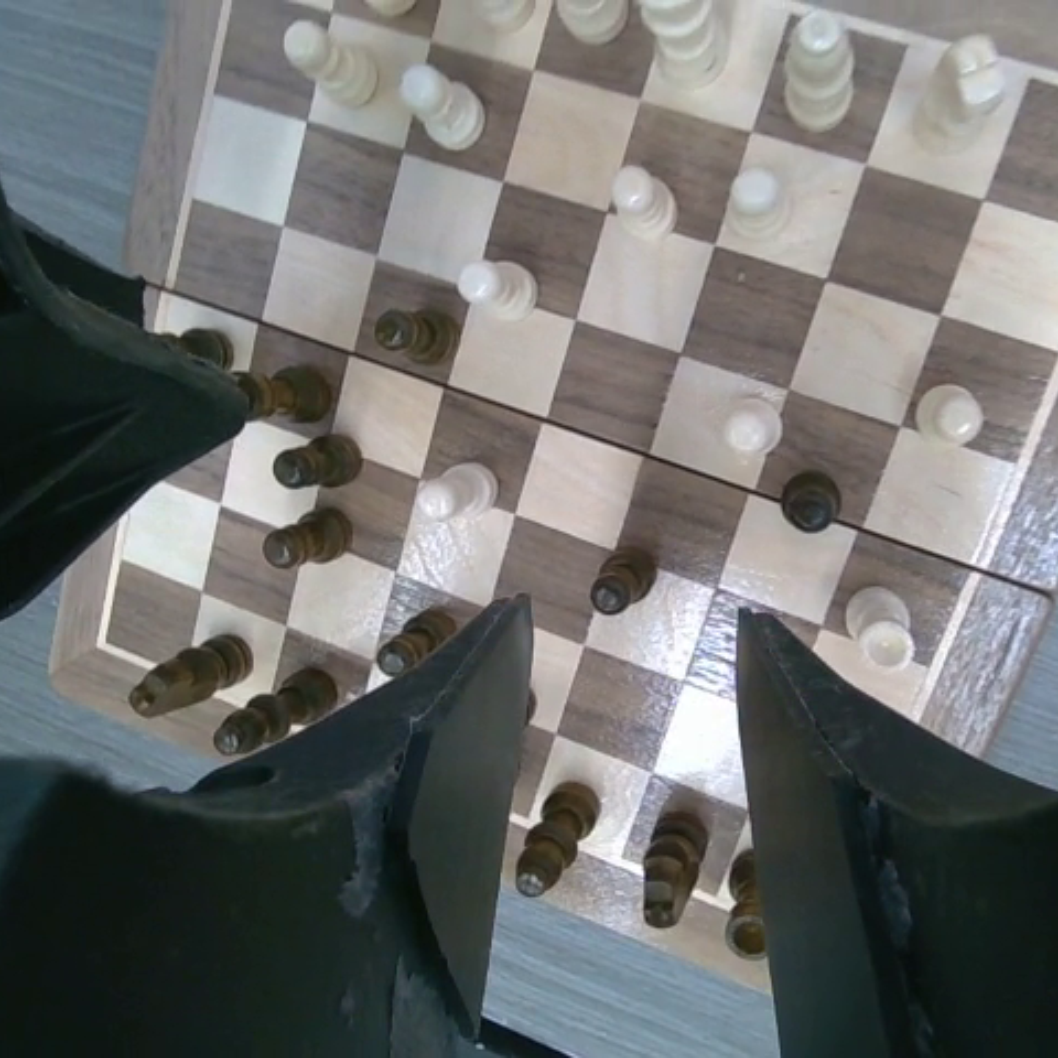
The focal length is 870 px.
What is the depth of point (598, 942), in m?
0.293
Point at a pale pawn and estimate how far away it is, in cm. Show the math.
Position in the image: (344, 67)
Opposite edges: (284, 39), (375, 89)
Span in pixels = √((375 - 284)² + (89 - 39)²) = 104 px
Physical span ≈ 2.7 cm
Distance from the camera = focal length × physical span / span in pixels = 870 × 2.7 / 104 = 22.6 cm
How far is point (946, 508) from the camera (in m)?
0.226
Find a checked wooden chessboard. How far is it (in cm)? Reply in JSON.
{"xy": [1017, 270], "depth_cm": 21.4}
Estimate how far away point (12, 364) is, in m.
0.136
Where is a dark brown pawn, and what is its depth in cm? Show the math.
Position in the image: (212, 666)
Opposite edges: (132, 708), (249, 646)
Span in pixels = √((249 - 132)² + (708 - 646)²) = 132 px
Physical span ≈ 3.9 cm
Distance from the camera = focal length × physical span / span in pixels = 870 × 3.9 / 132 = 25.7 cm
